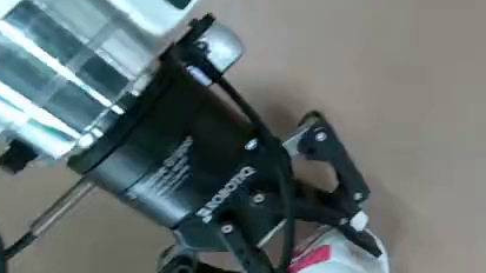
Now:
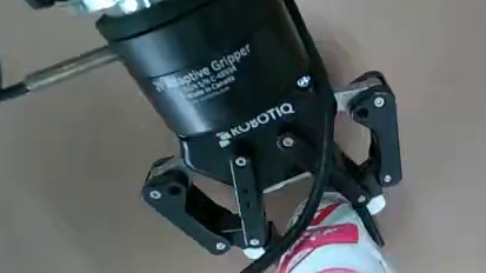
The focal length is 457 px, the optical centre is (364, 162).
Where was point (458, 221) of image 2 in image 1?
[452, 208]
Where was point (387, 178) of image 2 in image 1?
[358, 195]
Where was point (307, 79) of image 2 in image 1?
[255, 141]
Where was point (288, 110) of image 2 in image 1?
[249, 171]
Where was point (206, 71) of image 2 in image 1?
[163, 169]
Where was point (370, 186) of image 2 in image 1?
[345, 207]
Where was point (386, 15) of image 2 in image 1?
[321, 53]
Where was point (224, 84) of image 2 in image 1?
[182, 173]
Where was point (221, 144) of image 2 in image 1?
[205, 220]
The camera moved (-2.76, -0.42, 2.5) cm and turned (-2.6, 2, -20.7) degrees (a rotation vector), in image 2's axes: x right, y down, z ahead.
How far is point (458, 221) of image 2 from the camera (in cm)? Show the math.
Match in image 1: (452, 208)
Lens distortion: small
With the camera's turn undone = (452, 208) rotated by (2.6, -2, 20.7) degrees = (418, 212)
Shift in x = 418 - 458 = -40 px
Pixels from centre = 418 - 364 = 54 px
Depth = (focal length · move right - pixels from centre · move ahead) / shift = (457 · (-2.76) - 54 · 2.5) / (-40) = (-1261.32 - 135) / (-40) = -1396.32 / (-40) = 34.9 cm
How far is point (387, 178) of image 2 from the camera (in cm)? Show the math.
Match in image 1: (358, 195)
Lens distortion: small
With the camera's turn undone = (358, 195) rotated by (2.6, -2, 20.7) degrees = (335, 168)
Shift in x = 335 - 387 = -52 px
Pixels from centre = 335 - 364 = -29 px
Depth = (focal length · move right - pixels from centre · move ahead) / shift = (457 · (-2.76) - (-29) · 2.5) / (-52) = (-1261.32 - (-72.5)) / (-52) = -1188.82 / (-52) = 22.9 cm
